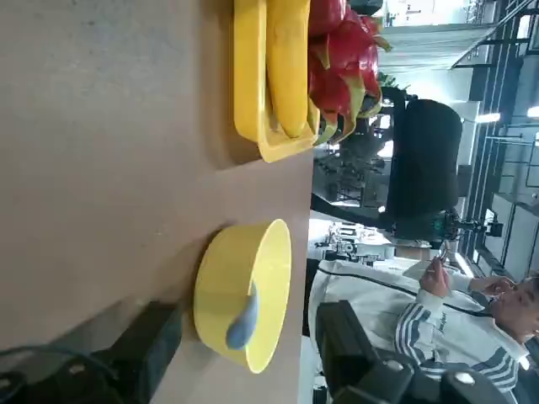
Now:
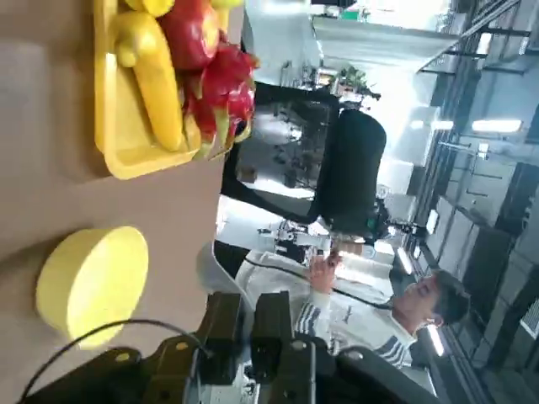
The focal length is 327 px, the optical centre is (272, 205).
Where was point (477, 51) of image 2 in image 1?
[518, 36]
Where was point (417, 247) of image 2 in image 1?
[474, 250]
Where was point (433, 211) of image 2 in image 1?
[488, 211]
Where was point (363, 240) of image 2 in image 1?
[429, 244]
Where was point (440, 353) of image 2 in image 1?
[526, 368]
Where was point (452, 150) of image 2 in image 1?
[501, 143]
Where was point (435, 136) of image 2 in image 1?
[478, 132]
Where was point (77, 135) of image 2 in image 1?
[221, 110]
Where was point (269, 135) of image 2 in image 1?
hidden
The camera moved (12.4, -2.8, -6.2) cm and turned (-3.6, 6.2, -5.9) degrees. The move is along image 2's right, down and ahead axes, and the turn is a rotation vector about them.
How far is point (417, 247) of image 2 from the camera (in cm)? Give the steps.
Same point in image 1: (474, 250)
Lens distortion: small
Corrected for the turn = (474, 250) rotated by (3.6, -6.2, 5.9) degrees = (422, 245)
Shift in x = 422 - 417 = 5 px, too small to triangulate
Depth: about 614.2 cm
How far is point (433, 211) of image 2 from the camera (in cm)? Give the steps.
Same point in image 1: (488, 211)
Lens distortion: small
Corrected for the turn = (488, 211) rotated by (3.6, -6.2, 5.9) degrees = (440, 210)
Shift in x = 440 - 433 = 7 px, too small to triangulate
Depth: about 622.8 cm
